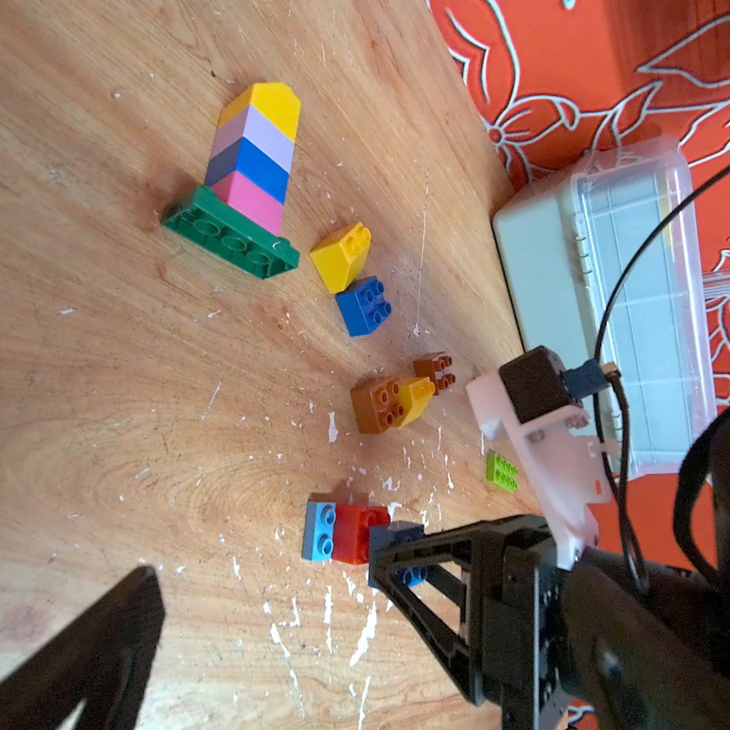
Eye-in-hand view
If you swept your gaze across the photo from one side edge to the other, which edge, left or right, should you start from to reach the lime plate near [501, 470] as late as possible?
Left.

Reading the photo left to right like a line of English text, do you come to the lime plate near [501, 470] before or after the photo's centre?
After.

